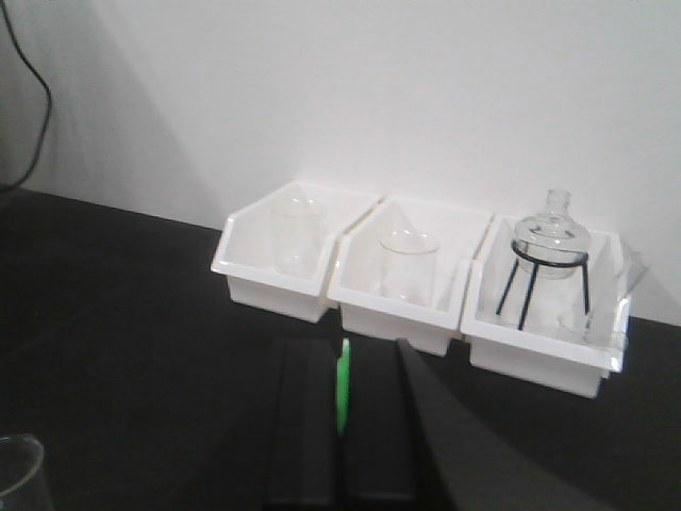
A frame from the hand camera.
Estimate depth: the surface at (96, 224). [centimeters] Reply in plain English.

From the viewpoint of this photo, the surface at (96, 224) is 93.6 centimeters away.

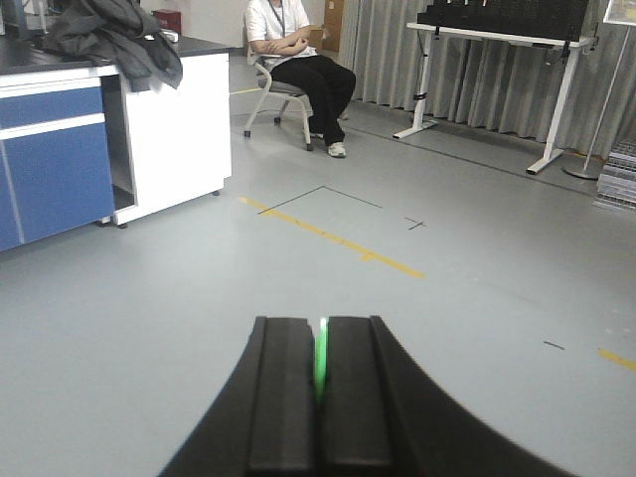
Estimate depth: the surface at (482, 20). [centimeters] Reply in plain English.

From the viewpoint of this photo, the surface at (482, 20) is 318.9 centimeters away.

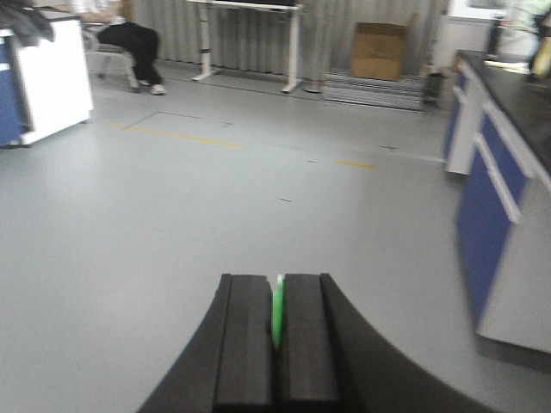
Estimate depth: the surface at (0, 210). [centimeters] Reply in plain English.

From the viewpoint of this photo, the surface at (0, 210) is 206.4 centimeters away.

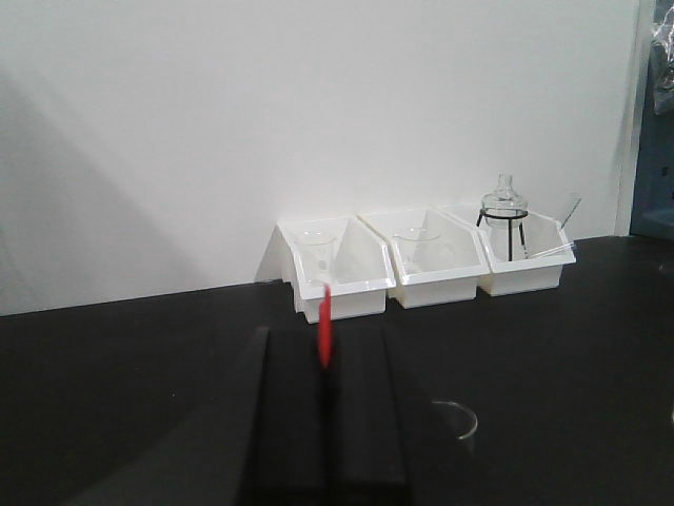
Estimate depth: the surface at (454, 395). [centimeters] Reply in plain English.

From the viewpoint of this photo, the surface at (454, 395) is 62.2 centimeters away.

